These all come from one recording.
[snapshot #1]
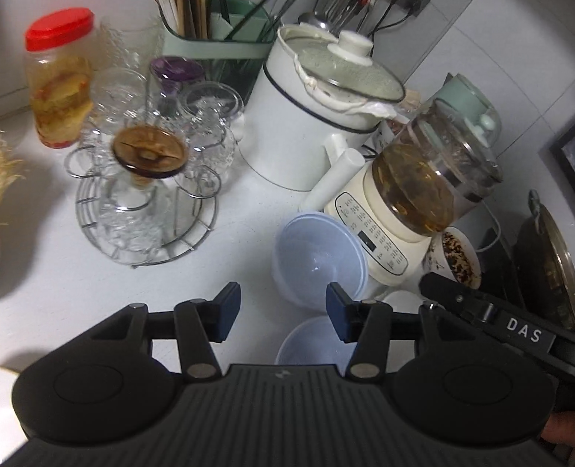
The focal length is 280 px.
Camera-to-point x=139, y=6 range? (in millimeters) 230 millimeters
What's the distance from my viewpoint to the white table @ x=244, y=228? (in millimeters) 336 millimeters
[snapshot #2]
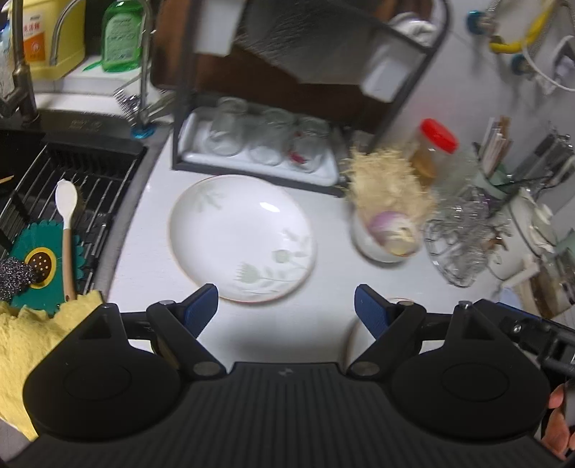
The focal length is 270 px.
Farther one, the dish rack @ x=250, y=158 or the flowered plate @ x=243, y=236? The dish rack
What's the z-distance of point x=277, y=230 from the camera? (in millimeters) 381 millimeters
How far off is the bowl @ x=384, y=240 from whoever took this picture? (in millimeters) 352 millimeters
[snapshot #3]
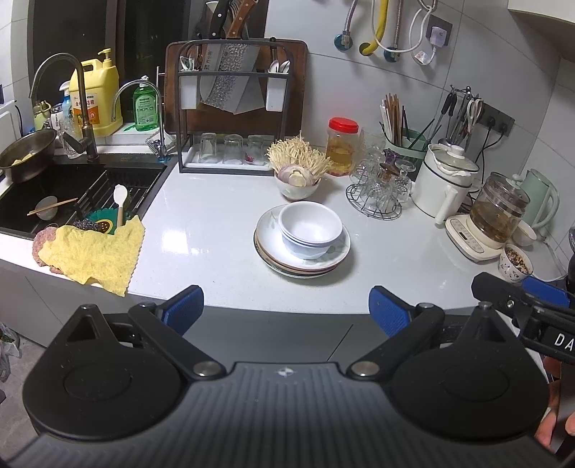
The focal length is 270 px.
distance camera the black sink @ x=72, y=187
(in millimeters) 777 millimeters
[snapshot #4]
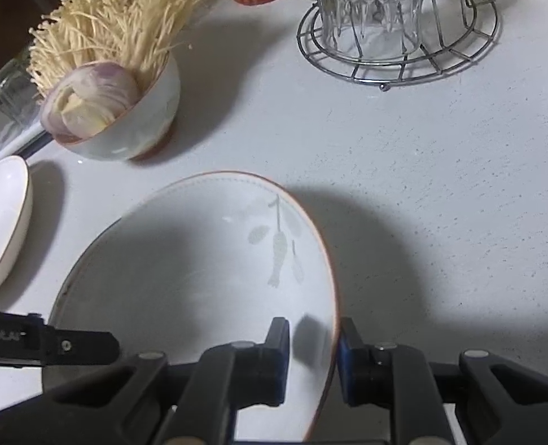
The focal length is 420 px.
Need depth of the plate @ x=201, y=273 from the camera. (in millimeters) 218 millimeters
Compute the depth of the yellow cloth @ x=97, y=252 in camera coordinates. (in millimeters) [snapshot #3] 462 millimeters
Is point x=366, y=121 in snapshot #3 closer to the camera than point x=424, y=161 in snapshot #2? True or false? False
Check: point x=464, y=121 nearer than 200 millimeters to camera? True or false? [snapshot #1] False
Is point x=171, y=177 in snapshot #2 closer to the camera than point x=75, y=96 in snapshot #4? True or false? False
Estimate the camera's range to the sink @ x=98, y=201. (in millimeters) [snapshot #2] 400 millimeters
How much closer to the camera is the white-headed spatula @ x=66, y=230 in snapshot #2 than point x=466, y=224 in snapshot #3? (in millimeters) 360 millimeters
